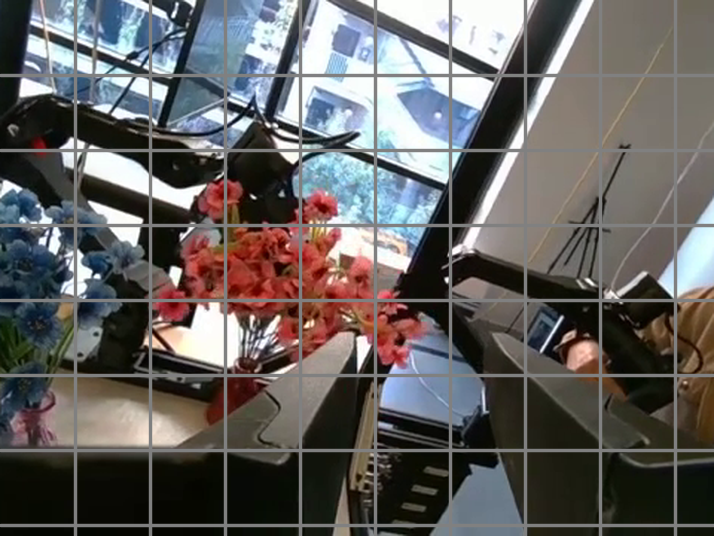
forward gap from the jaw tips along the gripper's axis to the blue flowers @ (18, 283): 22.7 cm
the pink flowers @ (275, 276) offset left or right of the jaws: 11.2 cm to the left
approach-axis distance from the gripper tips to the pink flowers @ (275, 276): 34.7 cm
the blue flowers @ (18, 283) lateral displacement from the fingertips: 27.4 cm to the left
